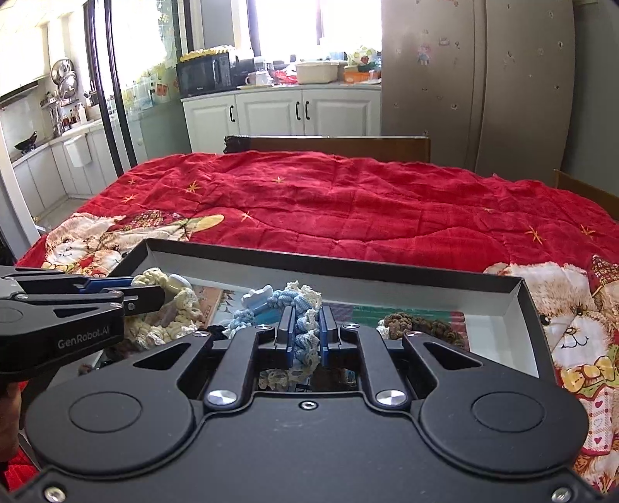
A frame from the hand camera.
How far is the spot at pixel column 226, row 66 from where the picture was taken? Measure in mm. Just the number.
1508
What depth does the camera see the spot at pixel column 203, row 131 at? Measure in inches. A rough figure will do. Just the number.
71
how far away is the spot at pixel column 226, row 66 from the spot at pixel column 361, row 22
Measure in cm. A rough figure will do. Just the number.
94
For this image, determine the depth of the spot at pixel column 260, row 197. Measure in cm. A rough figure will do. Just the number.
36
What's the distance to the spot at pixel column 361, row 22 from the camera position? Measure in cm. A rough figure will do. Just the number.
148
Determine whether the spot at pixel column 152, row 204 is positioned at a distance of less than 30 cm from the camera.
No
